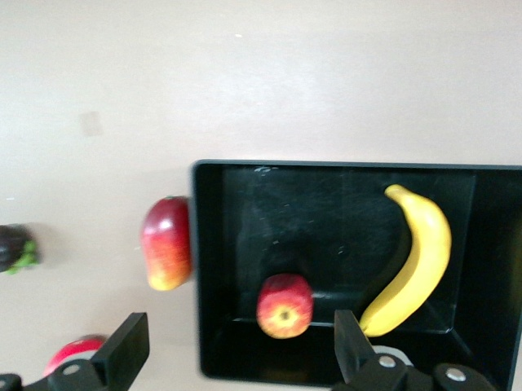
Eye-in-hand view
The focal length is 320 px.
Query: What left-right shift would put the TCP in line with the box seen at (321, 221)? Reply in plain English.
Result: From here, 8.3 cm to the right.
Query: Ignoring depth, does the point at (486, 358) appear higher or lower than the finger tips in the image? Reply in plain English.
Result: The point at (486, 358) is lower in the image.
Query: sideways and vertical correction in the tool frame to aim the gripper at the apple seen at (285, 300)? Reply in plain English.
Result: Go 3.5 cm to the right and 7.0 cm down.
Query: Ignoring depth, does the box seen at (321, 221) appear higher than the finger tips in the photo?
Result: Yes.
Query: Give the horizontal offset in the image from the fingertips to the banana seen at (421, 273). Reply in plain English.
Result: It comes to 18.3 cm to the right.
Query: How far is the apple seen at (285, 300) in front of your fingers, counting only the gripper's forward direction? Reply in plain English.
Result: 18.7 cm forward.
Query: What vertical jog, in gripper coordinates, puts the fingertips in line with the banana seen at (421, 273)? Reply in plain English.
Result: Shift 3.5 cm down.
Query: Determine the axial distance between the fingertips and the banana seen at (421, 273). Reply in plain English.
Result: 17.8 cm ahead.
